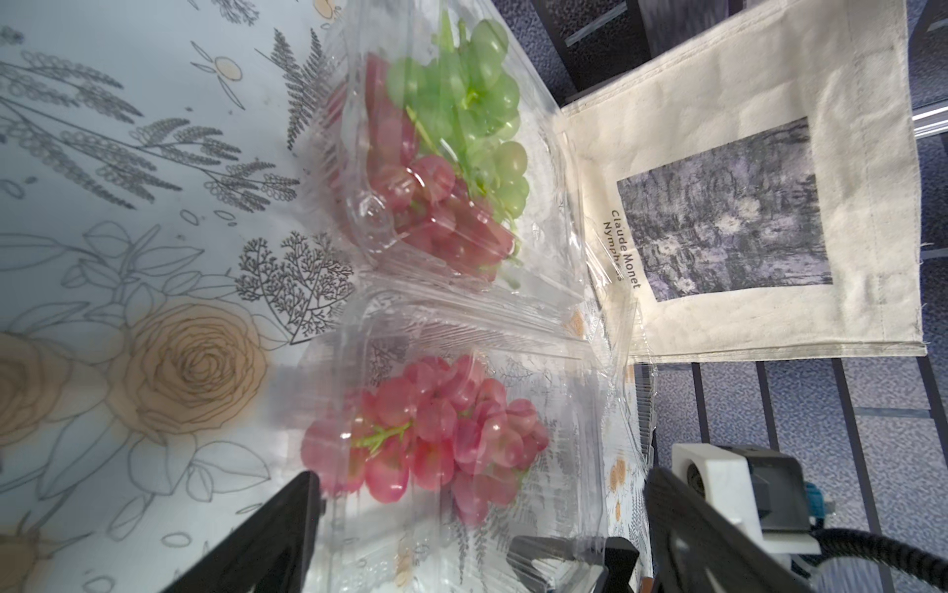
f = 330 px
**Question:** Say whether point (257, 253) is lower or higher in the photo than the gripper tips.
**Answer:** Higher.

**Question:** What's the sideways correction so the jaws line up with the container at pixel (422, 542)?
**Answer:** Left 0.029m.

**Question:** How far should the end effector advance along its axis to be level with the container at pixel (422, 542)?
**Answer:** Around 0.038m.

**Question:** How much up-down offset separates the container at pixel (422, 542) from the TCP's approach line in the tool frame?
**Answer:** Down 0.098m.

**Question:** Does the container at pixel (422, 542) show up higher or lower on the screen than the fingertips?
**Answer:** Lower.

